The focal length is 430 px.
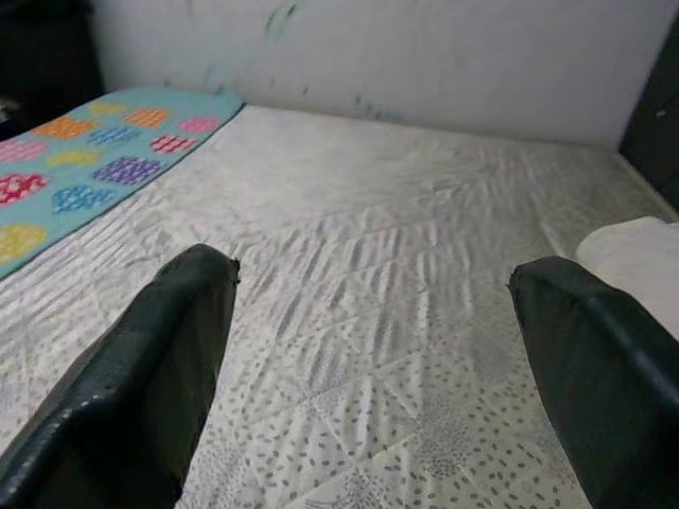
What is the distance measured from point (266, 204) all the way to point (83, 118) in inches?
27.86

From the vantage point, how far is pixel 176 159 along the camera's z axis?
1.036 metres

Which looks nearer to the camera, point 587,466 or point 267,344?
point 587,466

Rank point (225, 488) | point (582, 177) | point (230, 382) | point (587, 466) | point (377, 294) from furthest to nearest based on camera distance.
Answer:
point (582, 177), point (377, 294), point (230, 382), point (225, 488), point (587, 466)

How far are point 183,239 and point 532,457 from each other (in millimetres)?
624

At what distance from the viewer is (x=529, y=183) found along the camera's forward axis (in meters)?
1.044

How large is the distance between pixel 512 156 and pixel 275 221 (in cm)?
71.5

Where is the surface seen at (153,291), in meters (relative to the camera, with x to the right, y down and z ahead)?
(-0.032, 0.007, 0.073)

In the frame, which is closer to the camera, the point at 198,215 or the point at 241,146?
the point at 198,215

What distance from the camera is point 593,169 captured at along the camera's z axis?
1.135 m

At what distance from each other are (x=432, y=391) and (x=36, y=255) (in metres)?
0.657

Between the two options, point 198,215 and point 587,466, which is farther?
point 198,215

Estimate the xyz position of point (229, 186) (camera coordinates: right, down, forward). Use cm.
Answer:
(-24.3, -14.2, 94.8)

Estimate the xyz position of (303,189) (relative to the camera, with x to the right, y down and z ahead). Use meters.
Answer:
(-0.080, -0.136, 0.953)

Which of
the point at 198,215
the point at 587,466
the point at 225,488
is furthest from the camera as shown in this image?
the point at 198,215

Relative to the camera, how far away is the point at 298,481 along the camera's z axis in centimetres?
43.4

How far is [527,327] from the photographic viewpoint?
0.100 m

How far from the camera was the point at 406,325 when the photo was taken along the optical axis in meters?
0.628

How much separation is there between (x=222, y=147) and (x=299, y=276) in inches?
22.30

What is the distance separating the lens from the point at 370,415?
0.502 m

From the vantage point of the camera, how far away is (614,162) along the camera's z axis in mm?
1172

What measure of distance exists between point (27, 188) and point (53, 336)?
0.476m

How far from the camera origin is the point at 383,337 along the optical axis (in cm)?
60.5
